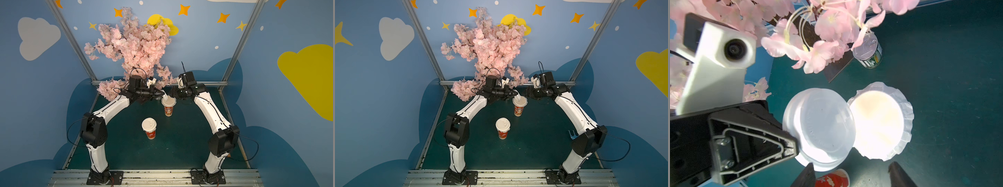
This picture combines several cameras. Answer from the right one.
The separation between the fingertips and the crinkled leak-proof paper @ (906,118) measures 5 inches.
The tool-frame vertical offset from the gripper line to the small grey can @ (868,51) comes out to 2 inches up.
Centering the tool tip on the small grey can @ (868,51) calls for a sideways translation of 2 inches right.
